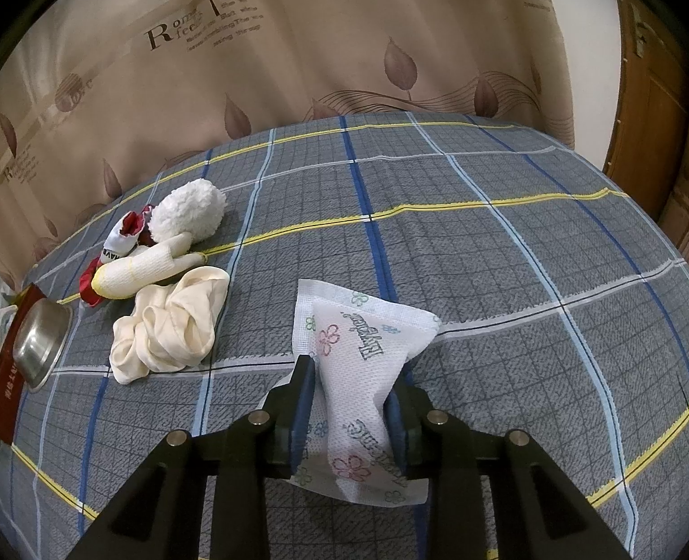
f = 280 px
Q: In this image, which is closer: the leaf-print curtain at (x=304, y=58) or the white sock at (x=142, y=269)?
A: the white sock
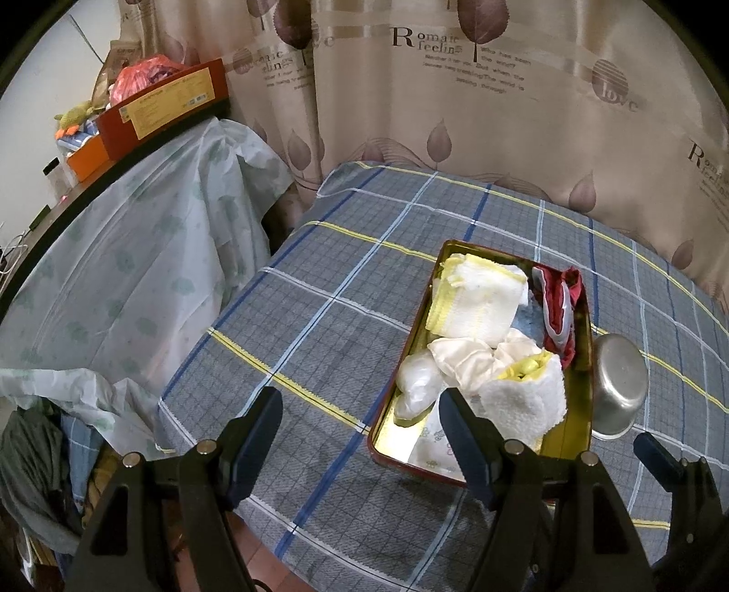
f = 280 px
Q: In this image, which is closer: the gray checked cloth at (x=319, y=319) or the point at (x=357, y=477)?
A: the point at (x=357, y=477)
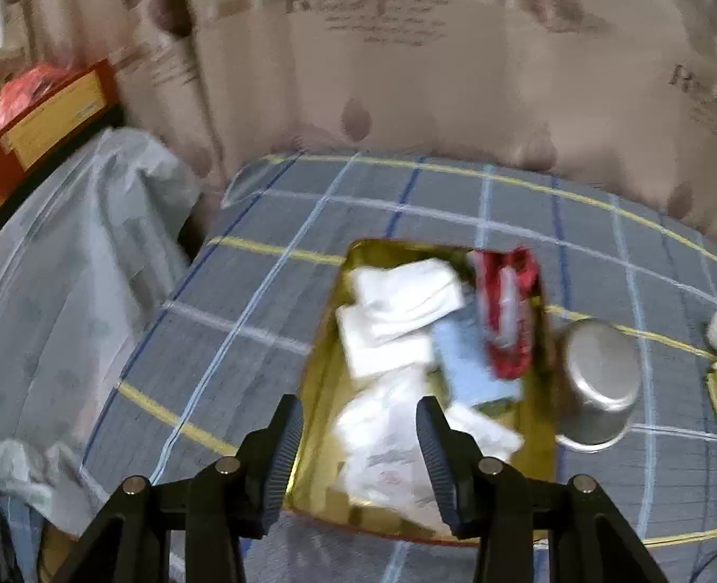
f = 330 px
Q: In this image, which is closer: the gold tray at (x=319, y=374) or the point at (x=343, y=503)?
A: the point at (x=343, y=503)
